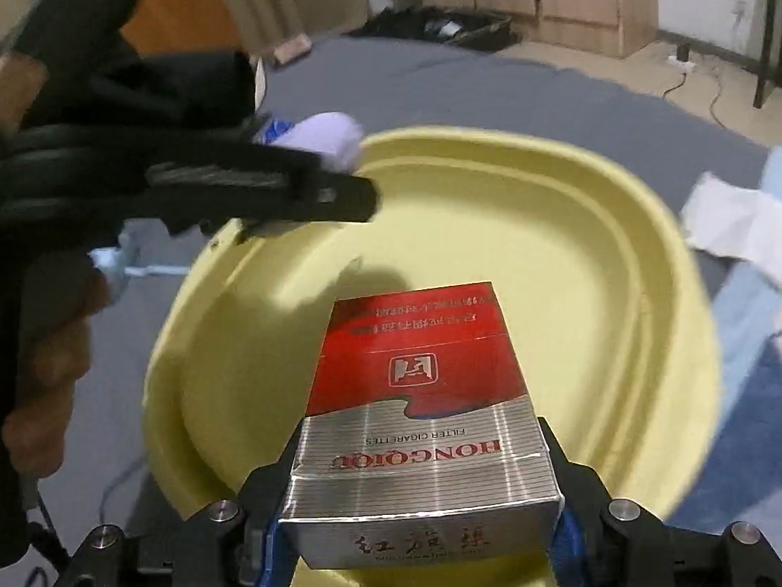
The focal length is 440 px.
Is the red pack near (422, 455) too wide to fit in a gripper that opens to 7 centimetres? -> no
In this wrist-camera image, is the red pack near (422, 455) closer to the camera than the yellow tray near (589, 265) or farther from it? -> closer
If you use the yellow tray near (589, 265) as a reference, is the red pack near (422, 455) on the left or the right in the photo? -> left
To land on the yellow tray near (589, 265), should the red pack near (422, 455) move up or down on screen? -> up
